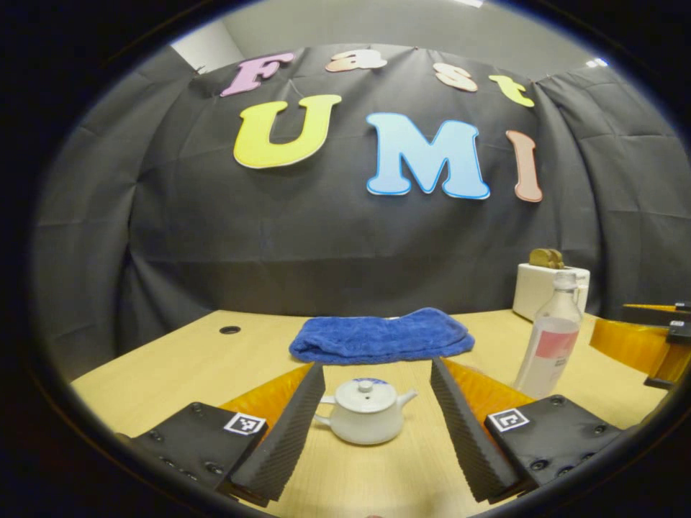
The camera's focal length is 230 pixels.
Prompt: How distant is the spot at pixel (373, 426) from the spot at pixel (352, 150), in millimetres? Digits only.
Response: 728

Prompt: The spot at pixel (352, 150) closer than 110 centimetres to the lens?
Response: Yes.

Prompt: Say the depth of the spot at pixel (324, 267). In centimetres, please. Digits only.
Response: 64.8

